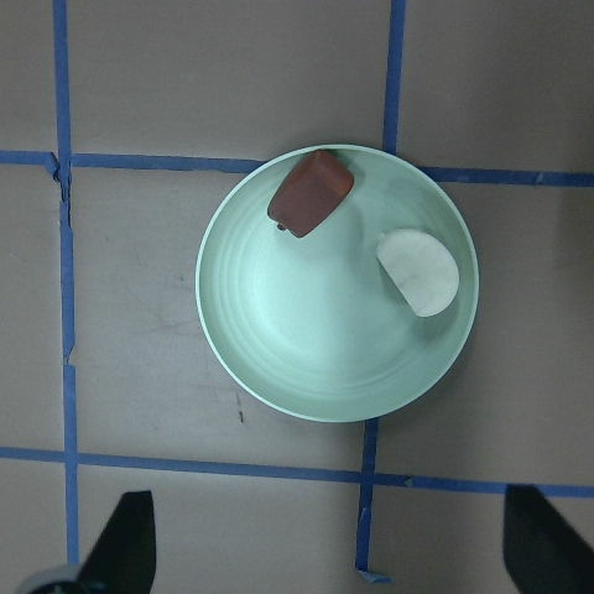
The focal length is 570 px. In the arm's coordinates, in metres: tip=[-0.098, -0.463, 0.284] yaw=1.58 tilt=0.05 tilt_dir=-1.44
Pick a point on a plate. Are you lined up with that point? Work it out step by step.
Plate: at (306, 321)
Going straight down, the gripper lands at: (319, 331)
Gap right in the picture: about -0.010 m
Gap up in the picture: about 0.008 m
Picture right, in the arm's axes = (cos(yaw), sin(yaw)) = (cos(1.58), sin(1.58)) = (-0.009, 1.000)
Picture up, in the arm's axes = (-sin(yaw), cos(yaw)) = (-1.000, -0.009)
Move = gap right * picture right + gap up * picture up = -0.010 * (-0.009, 1.000) + 0.008 * (-1.000, -0.009) = (-0.008, -0.010) m
Target = tip + move = (-0.098, -0.463) + (-0.008, -0.010) = (-0.106, -0.473) m
Length of the move = sqrt((-0.008)^2 + (-0.010)^2) = 0.013 m
Lined up (within 0.02 m)? 0.013 < 0.02, so yes
